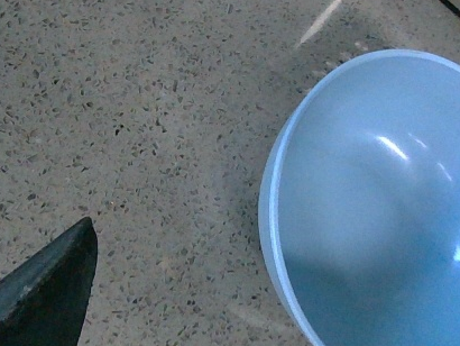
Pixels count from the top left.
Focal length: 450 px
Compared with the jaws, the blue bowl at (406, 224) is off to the right.
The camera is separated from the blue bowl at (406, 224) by 21.4 cm.
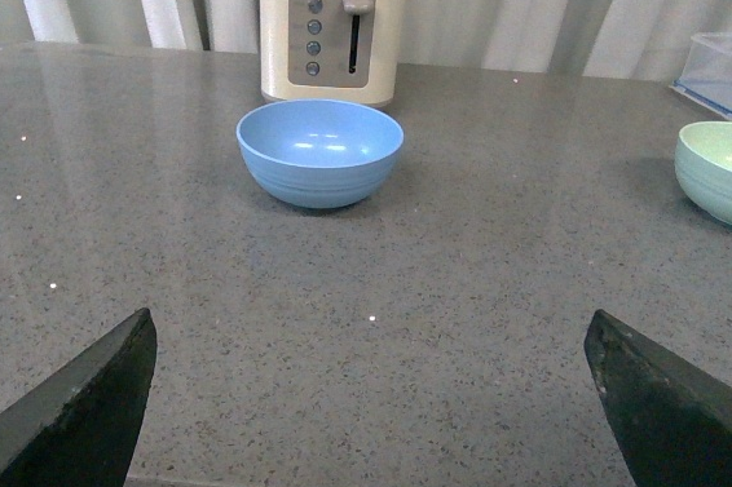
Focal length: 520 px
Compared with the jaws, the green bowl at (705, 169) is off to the right.
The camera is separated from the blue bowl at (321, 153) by 49.9 cm.
